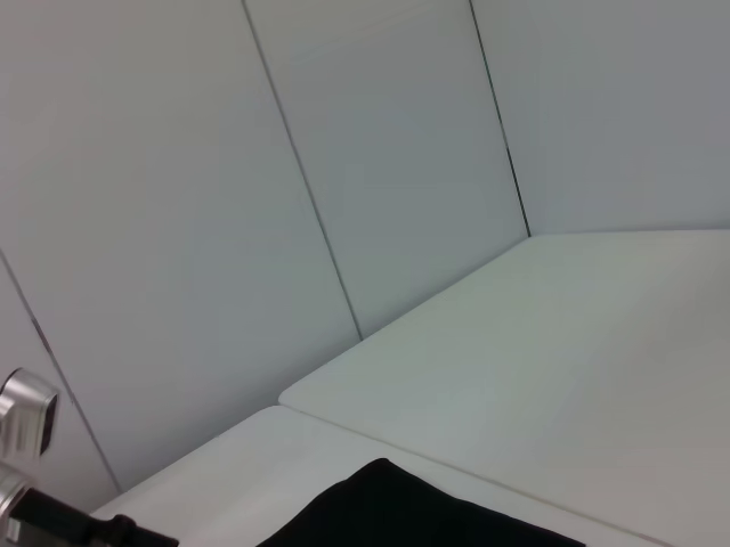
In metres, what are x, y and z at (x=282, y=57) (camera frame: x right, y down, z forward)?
(-0.119, -0.292, 0.928)

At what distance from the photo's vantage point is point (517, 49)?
1066mm

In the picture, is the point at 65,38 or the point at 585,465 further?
the point at 65,38

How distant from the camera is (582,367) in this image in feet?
2.433

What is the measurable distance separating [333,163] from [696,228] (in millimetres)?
525

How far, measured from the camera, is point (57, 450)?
0.835 m

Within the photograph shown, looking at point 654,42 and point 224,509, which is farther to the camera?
point 654,42

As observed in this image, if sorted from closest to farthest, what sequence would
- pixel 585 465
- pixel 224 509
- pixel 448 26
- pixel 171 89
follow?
pixel 585 465 → pixel 224 509 → pixel 171 89 → pixel 448 26

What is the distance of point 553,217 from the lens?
116.5 centimetres

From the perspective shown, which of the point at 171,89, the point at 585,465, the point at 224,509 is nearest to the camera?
the point at 585,465

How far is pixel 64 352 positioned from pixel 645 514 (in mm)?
651

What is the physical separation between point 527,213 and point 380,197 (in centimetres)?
30.5

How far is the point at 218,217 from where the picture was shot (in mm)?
906

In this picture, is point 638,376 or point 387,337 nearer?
point 638,376

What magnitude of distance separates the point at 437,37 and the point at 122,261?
1.886ft

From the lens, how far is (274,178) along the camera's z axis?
94.3 cm

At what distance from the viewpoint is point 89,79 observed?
803mm

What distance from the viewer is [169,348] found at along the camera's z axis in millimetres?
891

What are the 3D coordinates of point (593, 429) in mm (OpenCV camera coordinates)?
(202, 140, 633)

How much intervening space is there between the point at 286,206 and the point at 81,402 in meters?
0.360

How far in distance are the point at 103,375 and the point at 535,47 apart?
0.762 m

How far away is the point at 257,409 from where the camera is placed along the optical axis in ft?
3.162

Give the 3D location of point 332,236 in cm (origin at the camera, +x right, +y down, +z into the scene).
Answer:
(-5.6, -5.7, 100.3)
